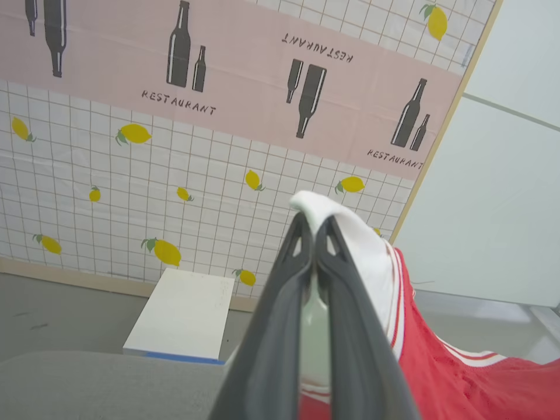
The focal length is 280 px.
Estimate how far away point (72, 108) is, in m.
0.684
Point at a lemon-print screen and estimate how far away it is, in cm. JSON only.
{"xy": [105, 163], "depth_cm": 75.1}
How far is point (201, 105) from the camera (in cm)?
71.0
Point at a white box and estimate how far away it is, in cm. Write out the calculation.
Location: (182, 315)
Opposite edges: (143, 310), (225, 323)
Apparent size = sqrt((225 - 143)**2 + (323 - 310)**2) = 83 px
Actual size ~ 22.6 cm
Distance from the camera = focal length * actual size / apparent size = 280 * 22.6 / 83 = 76.2 cm
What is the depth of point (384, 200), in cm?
87.3
